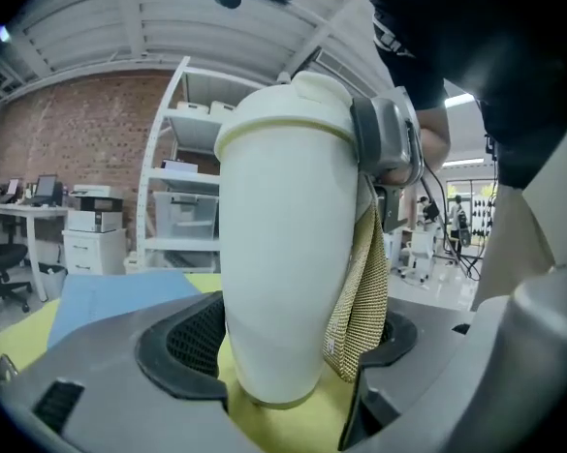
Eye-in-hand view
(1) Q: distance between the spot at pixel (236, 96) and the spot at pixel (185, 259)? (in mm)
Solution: 1503 mm
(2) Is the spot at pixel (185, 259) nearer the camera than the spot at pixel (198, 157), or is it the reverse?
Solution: The spot at pixel (185, 259)
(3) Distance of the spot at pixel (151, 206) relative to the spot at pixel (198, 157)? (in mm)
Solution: 682 mm
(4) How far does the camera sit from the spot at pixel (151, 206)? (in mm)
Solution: 1118 mm
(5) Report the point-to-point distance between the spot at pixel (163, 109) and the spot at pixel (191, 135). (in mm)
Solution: 337 mm
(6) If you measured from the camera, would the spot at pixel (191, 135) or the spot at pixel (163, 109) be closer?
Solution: The spot at pixel (163, 109)
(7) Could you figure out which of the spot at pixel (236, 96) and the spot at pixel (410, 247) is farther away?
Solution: The spot at pixel (410, 247)
